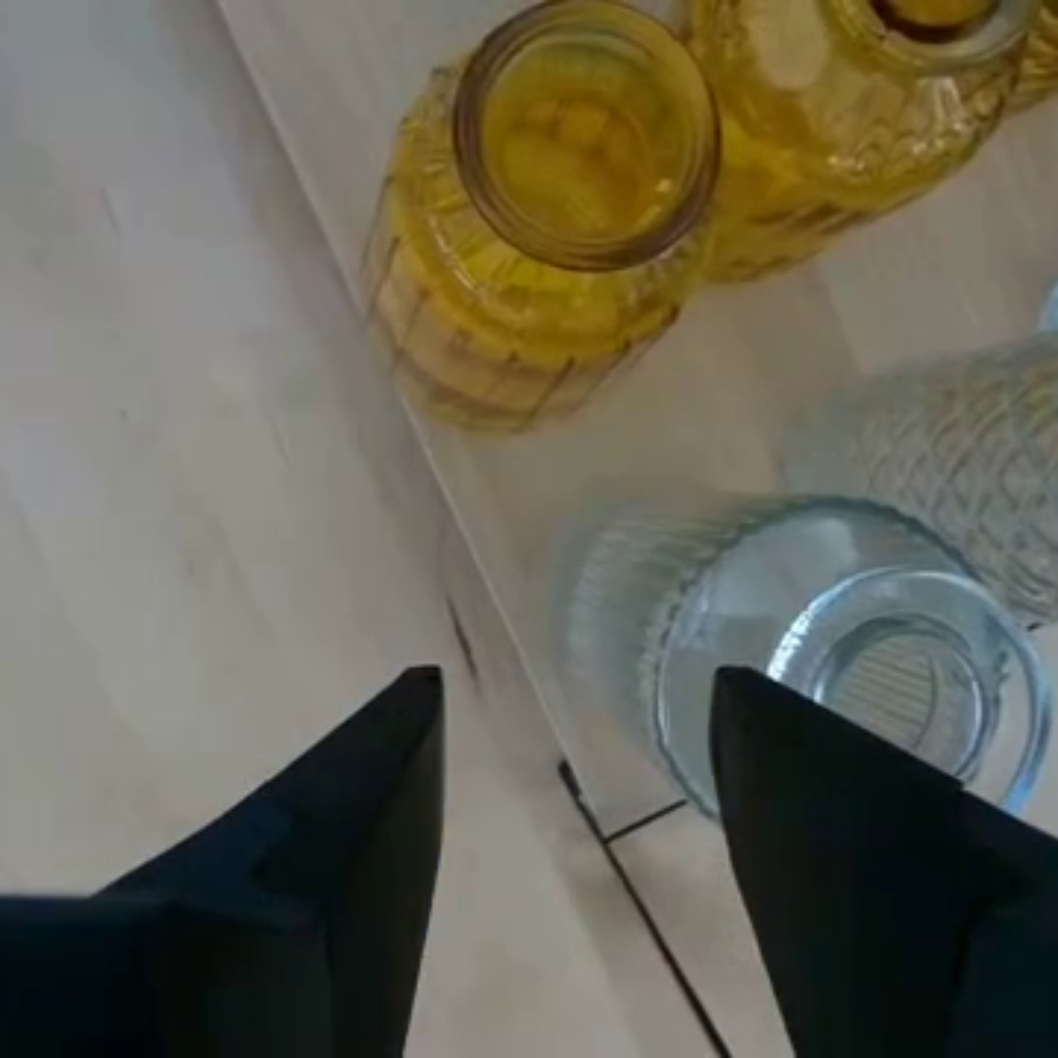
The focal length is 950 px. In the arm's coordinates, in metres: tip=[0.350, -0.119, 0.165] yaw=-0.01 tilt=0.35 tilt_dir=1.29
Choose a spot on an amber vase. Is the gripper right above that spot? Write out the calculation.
Amber vase: at (551, 192)
Spot straight below the gripper: (468, 595)
Error right in the image ~ 0.001 m
Error up in the image ~ 0.066 m
Image right, in the arm's axes = (cos(yaw), sin(yaw)) = (cos(-0.01), sin(-0.01)) = (1.000, -0.010)
Image up, in the arm's axes = (-sin(yaw), cos(yaw)) = (0.010, 1.000)
Move = error right * image right + error up * image up = 0.001 * (1.000, -0.010) + 0.066 * (0.010, 1.000) = (0.002, 0.066) m
New position = tip + move = (0.350, -0.119) + (0.002, 0.066) = (0.352, -0.053) m
Length of the move = sqrt(0.002**2 + 0.066**2) = 0.066 m
Lined up (within 0.02 m)? 0.066 >= 0.02, so no
